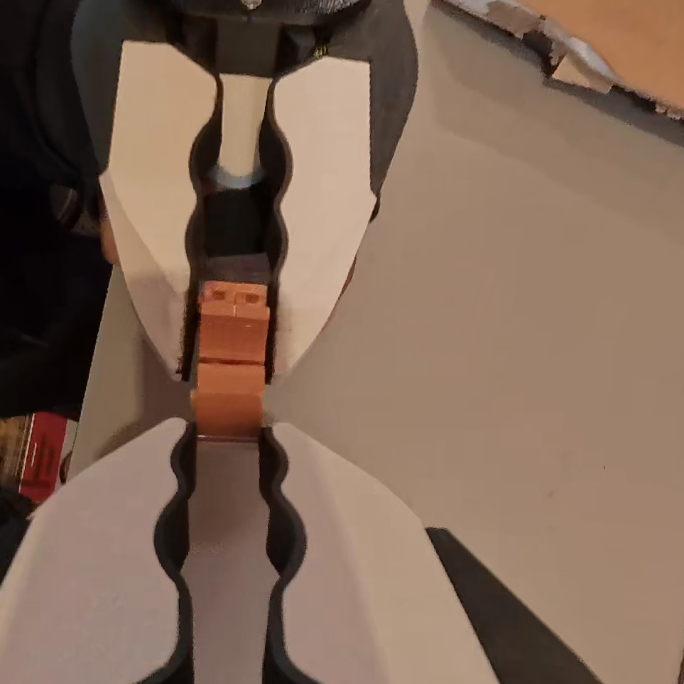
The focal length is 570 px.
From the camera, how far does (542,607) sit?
0.264 metres

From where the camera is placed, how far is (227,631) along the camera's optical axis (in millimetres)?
237

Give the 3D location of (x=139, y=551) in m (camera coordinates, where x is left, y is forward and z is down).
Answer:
(0.031, 0.079, 0.032)

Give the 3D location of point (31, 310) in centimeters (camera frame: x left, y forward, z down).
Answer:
(18.5, 32.1, -1.8)

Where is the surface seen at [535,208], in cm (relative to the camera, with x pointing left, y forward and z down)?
(-8.6, 32.0, -5.6)

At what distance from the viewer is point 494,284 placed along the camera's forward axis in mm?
306

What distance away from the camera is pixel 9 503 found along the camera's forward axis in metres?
0.265

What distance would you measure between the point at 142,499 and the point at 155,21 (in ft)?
0.461

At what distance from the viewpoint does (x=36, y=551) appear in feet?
0.247

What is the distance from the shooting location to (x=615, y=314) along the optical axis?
31.0cm

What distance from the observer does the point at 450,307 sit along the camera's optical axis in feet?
0.982

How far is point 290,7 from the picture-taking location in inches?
7.11

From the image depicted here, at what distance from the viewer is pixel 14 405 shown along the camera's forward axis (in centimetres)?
29.6

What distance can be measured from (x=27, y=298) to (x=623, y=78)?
12.38 inches
